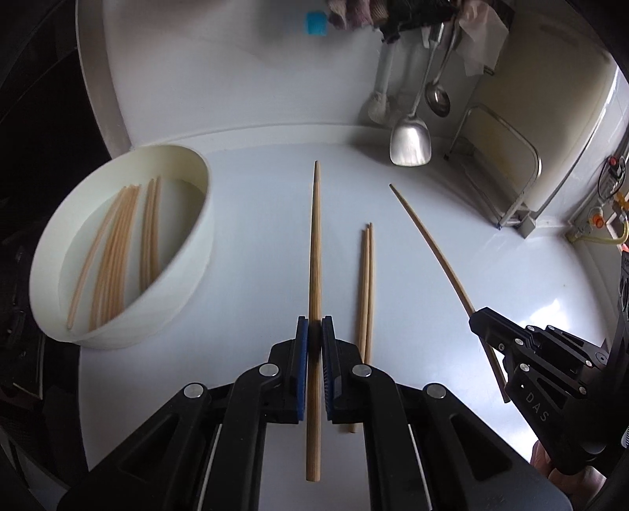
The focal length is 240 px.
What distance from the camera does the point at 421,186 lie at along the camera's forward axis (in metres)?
0.38

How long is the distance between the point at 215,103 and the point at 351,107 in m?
0.24

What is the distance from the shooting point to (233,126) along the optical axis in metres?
0.37

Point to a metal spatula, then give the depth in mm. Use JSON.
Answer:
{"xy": [409, 142], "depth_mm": 357}

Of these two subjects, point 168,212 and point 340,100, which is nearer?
point 168,212

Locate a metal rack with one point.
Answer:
(538, 165)

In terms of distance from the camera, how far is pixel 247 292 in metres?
0.25

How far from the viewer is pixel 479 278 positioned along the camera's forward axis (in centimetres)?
28.2

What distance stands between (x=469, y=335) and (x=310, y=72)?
0.45 meters

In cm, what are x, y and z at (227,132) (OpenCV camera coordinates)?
(-15.5, -23.2, 36.5)

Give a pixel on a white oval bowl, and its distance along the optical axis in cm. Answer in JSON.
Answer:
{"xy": [184, 251], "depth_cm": 17.3}

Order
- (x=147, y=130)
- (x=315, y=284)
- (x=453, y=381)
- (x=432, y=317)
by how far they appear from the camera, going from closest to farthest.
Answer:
(x=315, y=284) → (x=453, y=381) → (x=432, y=317) → (x=147, y=130)

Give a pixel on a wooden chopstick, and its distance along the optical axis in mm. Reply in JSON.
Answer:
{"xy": [315, 251], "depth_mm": 155}

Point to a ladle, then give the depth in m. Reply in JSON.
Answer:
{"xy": [436, 100], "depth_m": 0.306}

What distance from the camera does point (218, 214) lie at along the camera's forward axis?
30.3 cm

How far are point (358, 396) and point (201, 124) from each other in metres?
0.46

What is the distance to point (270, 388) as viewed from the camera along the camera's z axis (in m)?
0.07

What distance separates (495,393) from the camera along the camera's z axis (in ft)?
0.64

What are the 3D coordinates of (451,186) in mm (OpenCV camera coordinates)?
(265, -147, 394)

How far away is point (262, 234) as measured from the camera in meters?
0.29

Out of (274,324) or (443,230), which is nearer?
(274,324)

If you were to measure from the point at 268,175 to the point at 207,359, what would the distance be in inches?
10.90
